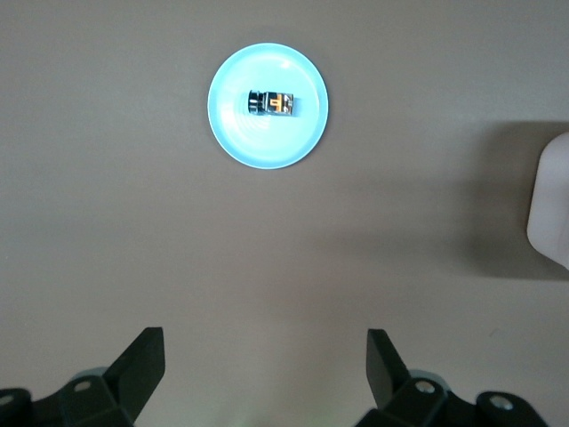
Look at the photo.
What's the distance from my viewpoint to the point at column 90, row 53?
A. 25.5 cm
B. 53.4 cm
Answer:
B
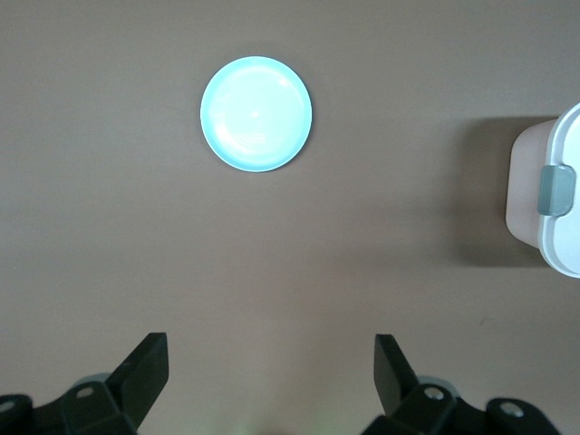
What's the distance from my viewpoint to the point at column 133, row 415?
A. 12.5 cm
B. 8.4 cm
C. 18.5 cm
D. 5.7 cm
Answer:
A
